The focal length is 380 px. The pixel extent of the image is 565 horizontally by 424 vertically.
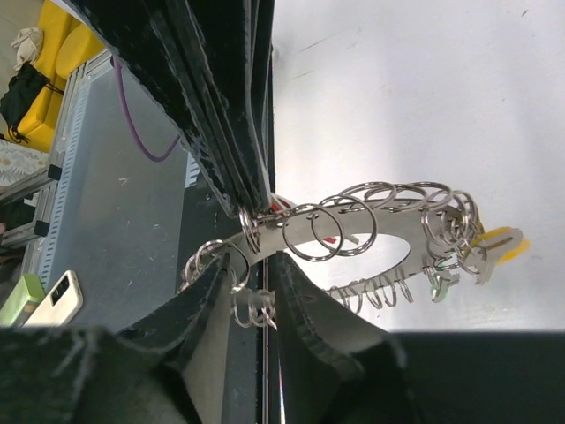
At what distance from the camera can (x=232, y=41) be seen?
91 mm

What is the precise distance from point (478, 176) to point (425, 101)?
0.319ft

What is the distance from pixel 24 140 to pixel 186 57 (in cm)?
258.1

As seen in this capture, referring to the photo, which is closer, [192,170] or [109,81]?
[192,170]

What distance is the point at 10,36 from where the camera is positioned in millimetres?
2312

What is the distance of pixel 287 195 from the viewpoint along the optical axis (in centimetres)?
44.0

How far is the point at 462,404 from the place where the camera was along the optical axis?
1.19 inches

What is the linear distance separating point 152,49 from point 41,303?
0.702m

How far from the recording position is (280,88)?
0.503 m

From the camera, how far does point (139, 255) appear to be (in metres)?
0.543

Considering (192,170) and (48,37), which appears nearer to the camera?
(192,170)

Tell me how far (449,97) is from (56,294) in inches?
25.19

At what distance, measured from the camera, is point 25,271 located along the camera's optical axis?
713 mm

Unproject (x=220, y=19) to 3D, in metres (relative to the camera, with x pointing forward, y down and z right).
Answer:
(0.088, -0.045, -0.015)

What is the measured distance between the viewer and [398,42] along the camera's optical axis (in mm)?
428

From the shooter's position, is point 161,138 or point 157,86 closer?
point 157,86

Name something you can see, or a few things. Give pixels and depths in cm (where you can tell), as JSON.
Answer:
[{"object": "phone", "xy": [57, 300], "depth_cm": 60.2}, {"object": "flat grey ring", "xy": [402, 231]}]

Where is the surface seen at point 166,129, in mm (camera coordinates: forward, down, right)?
(609, -134, -190)
